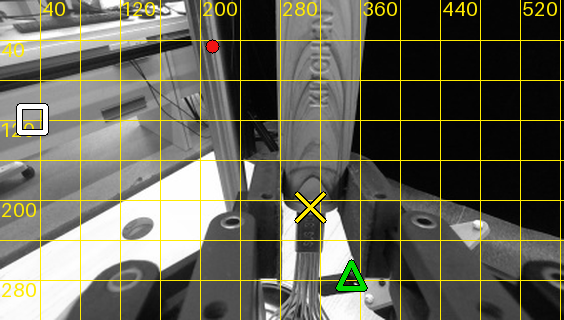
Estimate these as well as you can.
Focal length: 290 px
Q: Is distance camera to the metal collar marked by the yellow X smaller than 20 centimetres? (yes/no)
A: yes
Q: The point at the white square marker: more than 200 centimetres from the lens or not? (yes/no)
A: no
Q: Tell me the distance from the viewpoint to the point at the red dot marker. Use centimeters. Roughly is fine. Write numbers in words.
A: fifteen centimetres
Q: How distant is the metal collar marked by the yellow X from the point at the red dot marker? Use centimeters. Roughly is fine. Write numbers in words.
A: ten centimetres
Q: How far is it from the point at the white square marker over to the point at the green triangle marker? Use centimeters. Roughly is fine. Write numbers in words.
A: one hundred thirty-eight centimetres
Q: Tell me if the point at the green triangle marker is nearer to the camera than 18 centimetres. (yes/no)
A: no
